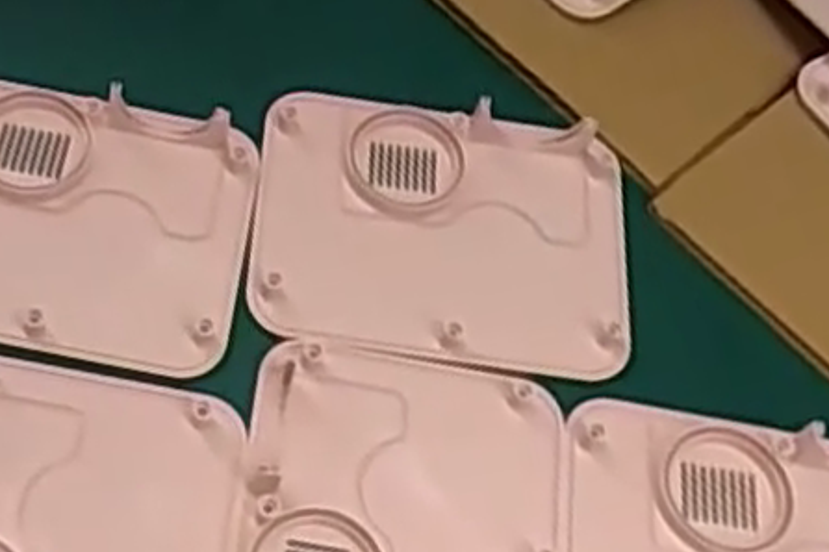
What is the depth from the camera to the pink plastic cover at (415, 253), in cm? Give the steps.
Opposite edges: (249, 239), (625, 239)
Real span across the view ≈ 12.7 cm
Span in pixels = 625 - 249 = 376 px
Focal length ≈ 1360 px
Depth = focal length · real span / span in pixels = 1360 · 12.7 / 376 = 45.9 cm
